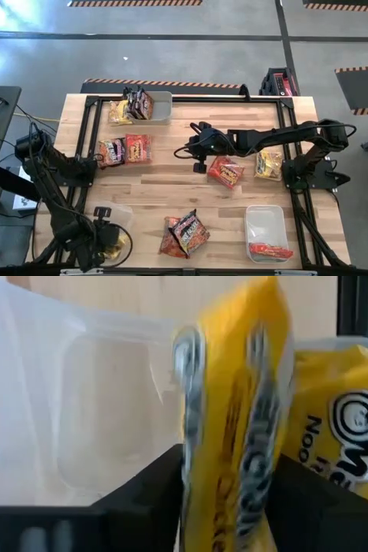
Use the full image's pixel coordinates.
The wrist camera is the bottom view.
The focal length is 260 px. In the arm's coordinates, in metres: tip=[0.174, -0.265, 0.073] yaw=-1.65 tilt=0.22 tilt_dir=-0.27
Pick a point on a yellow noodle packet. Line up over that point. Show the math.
Yellow noodle packet: pixel (234, 410)
Where the gripper would land: (223, 456)
Offset right in the picture ≈ -0.003 m
Offset up in the picture ≈ 0.026 m
Picture right, in the arm's axes = (cos(yaw), sin(yaw)) = (cos(-1.65), sin(-1.65)) = (-0.079, -0.997)
Picture up, in the arm's axes = (-sin(yaw), cos(yaw)) = (0.997, -0.079)
Move = offset right · picture right + offset up · picture up = -0.003 · (-0.079, -0.997) + 0.026 · (0.997, -0.079) = (0.026, 0.001) m
Target = tip + move = (0.174, -0.265) + (0.026, 0.001) = (0.200, -0.264) m
Length of the move = √(0.026² + 0.001²) = 0.026 m
Already lined up (within 0.02 m)? 0.026 ≥ 0.02, so no
